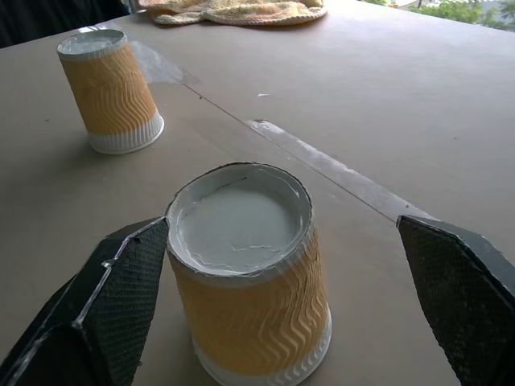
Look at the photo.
Can the hand, opened 9.8 cm, get around the cup @ <124, 122>? Reply YES or NO.
Answer: YES
What is the length of the cup @ <124, 122> at its widest or tallest, whichever is longer? Report lengths in centimetres. Tell me briefly.
Answer: About 10.2 cm, I think.
Tell me how far into the scene the cup @ <124, 122> sits, measured from the camera. Report lengths in centimetres. Tell me briefly.
Answer: Estimated at 25.9 cm.
